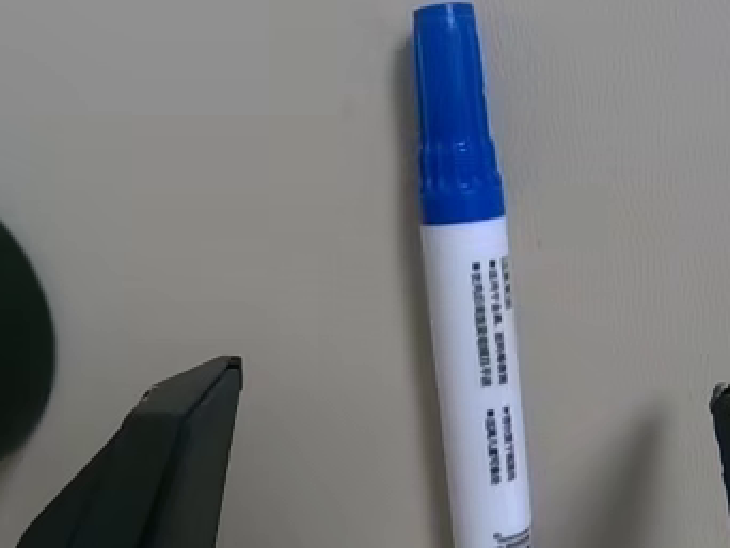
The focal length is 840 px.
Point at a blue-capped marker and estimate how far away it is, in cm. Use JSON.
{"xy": [483, 438], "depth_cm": 14.7}
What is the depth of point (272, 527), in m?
0.171
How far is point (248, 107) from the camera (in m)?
0.150
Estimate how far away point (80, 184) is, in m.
0.159
